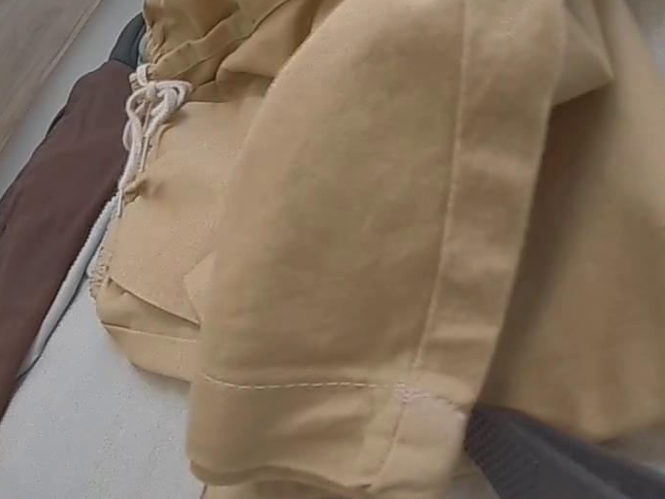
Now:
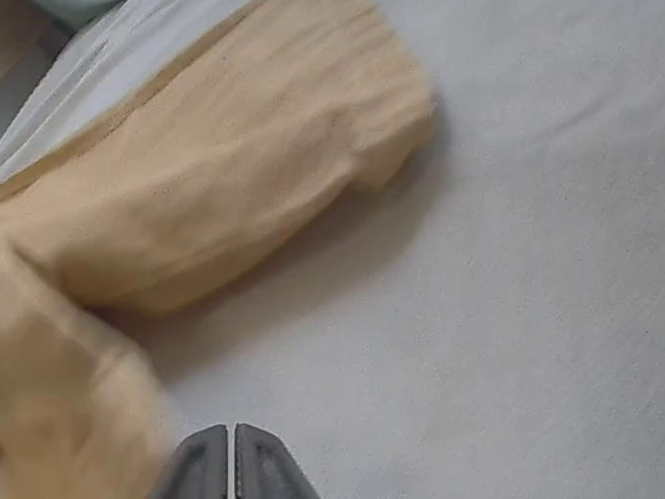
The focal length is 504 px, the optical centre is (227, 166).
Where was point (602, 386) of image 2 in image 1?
out of view
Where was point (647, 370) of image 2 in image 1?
out of view
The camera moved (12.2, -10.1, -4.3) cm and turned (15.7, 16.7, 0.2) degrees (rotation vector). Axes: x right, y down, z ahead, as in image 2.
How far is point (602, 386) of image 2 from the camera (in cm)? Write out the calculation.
In image 1: out of view, so can't triangulate
Depth by eye ≈ 7.0 cm
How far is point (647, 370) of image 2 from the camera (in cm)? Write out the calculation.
In image 1: out of view, so can't triangulate
Depth by eye ≈ 6.5 cm
